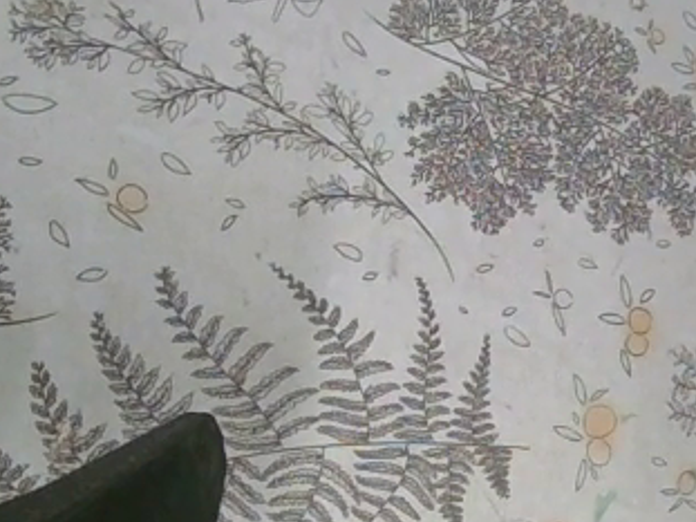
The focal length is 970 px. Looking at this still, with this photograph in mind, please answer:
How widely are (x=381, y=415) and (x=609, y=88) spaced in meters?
0.133

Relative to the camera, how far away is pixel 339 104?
0.910 feet

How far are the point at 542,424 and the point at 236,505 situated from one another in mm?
97

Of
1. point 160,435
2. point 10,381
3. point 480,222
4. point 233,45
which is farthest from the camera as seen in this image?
point 480,222

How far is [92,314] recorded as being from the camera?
249 millimetres

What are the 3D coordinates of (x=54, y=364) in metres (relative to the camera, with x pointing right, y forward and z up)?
(-0.069, 0.245, -0.025)

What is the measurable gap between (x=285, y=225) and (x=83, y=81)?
6.1 cm

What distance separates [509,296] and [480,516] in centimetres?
6.7

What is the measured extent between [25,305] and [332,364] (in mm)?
78

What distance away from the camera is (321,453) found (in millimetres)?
266

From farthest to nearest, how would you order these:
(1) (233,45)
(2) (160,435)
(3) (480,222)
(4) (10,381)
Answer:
(3) (480,222), (1) (233,45), (4) (10,381), (2) (160,435)

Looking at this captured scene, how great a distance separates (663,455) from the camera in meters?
0.309

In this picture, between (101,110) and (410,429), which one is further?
(410,429)

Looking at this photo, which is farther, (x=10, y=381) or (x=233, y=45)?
(x=233, y=45)

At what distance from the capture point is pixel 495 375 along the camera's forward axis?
11.34 inches

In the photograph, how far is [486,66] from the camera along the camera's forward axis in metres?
0.296

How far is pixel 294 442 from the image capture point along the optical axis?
0.867ft

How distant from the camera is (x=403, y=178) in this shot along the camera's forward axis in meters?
0.283

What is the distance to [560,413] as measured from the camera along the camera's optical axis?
295mm

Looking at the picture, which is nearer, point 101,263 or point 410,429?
point 101,263

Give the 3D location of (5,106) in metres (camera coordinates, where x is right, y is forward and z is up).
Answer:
(-0.079, 0.247, 0.036)

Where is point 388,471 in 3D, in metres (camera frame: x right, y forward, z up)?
(0.012, 0.273, -0.060)

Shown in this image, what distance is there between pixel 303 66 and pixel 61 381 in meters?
0.104
